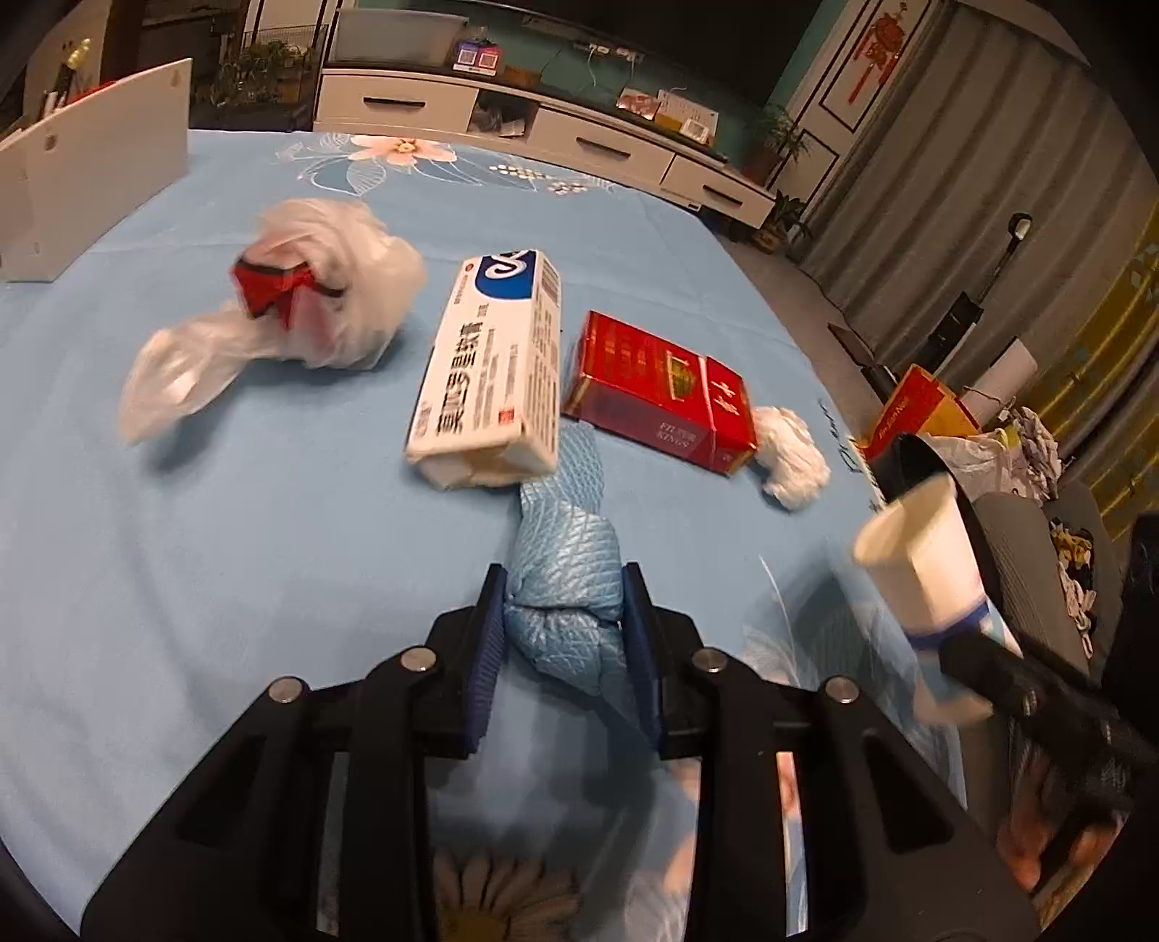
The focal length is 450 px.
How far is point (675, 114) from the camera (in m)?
1.512
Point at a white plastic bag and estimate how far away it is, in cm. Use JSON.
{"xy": [190, 361], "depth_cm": 10.8}
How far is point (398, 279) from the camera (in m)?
0.145
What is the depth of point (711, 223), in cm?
186.8
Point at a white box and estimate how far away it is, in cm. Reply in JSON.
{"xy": [484, 423], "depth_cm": 13.3}
